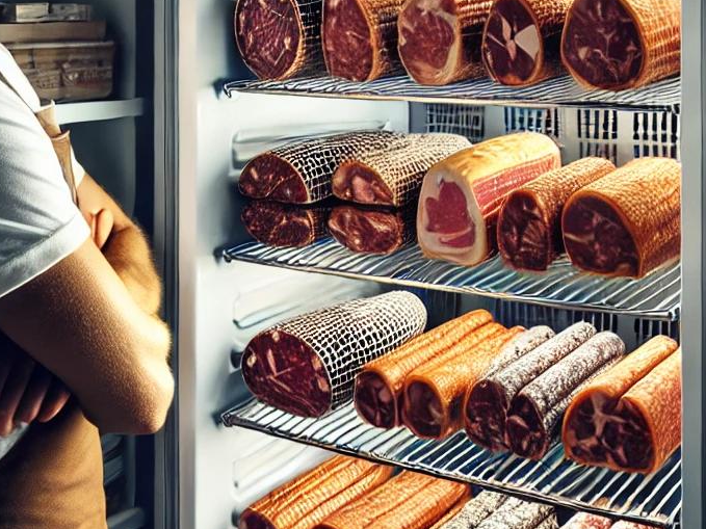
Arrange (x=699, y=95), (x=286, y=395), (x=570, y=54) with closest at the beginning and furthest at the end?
(x=699, y=95) → (x=570, y=54) → (x=286, y=395)

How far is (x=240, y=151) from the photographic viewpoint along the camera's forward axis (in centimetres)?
228

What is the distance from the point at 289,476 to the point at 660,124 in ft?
3.21

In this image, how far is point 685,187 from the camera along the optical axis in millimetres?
1532

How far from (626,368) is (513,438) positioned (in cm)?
21

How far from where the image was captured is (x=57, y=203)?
1474 mm

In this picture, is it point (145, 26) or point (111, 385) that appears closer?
point (111, 385)

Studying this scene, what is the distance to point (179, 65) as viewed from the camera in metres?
2.12

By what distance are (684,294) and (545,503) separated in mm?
480

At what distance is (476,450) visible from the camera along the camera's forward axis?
7.18ft

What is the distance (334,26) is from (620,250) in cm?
63

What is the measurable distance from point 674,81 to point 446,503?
87 centimetres

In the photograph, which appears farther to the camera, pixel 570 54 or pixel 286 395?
pixel 286 395

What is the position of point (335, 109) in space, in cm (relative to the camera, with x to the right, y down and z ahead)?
(-3, -31, 252)

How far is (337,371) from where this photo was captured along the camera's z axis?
7.01 feet

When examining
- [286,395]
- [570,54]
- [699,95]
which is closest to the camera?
[699,95]

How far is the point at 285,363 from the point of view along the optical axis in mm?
2167

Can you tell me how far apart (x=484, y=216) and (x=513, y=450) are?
37cm

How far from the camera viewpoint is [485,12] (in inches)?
78.8

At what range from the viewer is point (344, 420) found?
229cm

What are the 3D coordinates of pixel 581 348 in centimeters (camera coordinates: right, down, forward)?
(38, 14, 208)

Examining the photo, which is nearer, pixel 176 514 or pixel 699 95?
pixel 699 95

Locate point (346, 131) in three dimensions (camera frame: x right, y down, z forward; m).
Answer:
(-0.01, -0.27, 2.53)
